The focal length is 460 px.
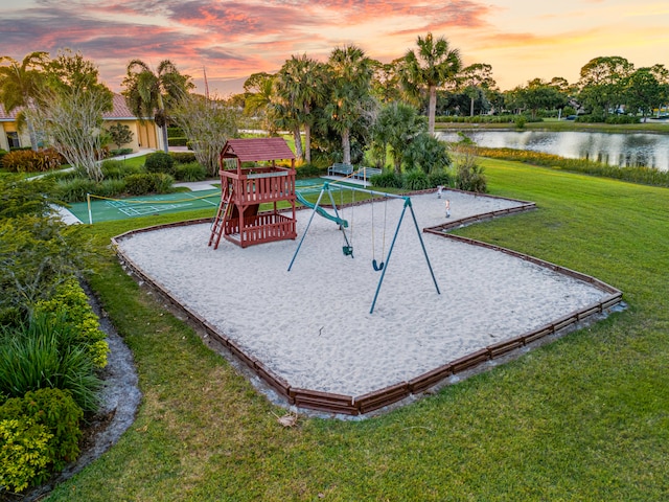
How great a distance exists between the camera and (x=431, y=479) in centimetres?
492

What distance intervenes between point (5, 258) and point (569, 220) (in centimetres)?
1590

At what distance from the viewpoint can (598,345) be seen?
778 cm

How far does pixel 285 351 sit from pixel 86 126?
72.4ft

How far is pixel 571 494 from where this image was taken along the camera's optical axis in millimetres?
4715

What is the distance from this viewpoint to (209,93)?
29234 mm

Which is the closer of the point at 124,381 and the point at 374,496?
the point at 374,496

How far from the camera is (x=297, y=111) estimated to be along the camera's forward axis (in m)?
28.5

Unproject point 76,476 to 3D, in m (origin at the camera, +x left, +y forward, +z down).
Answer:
(2.84, 5.11, 2.48)

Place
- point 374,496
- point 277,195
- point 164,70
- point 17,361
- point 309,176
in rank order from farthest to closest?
point 164,70, point 309,176, point 277,195, point 17,361, point 374,496

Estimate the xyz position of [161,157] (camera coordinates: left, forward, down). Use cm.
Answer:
(973, 2608, -526)

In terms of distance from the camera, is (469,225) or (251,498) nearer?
(251,498)

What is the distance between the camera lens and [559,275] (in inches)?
432

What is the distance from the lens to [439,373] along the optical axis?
677 centimetres

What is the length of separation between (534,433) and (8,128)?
4399 centimetres

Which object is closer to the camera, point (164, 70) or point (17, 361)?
point (17, 361)

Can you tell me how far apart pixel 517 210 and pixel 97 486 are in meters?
16.0

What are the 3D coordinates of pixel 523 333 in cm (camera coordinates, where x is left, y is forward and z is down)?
(-332, 816, 144)

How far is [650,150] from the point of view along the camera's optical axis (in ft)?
143

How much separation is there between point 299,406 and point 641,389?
480 cm

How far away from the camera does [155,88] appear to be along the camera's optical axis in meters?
36.2

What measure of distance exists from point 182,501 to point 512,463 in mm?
3549

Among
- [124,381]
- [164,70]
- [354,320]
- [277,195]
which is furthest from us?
[164,70]
